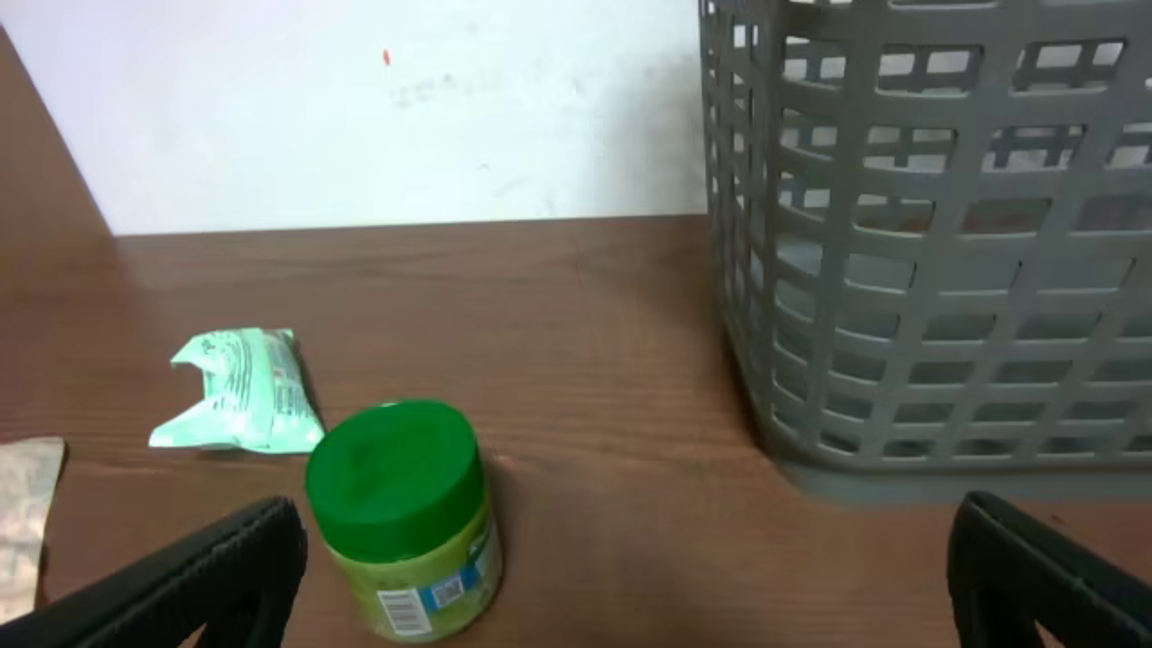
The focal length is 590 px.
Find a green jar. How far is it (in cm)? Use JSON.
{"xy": [393, 483], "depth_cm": 21.9}
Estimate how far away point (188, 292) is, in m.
0.532
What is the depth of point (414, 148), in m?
0.597
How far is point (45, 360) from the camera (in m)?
0.450
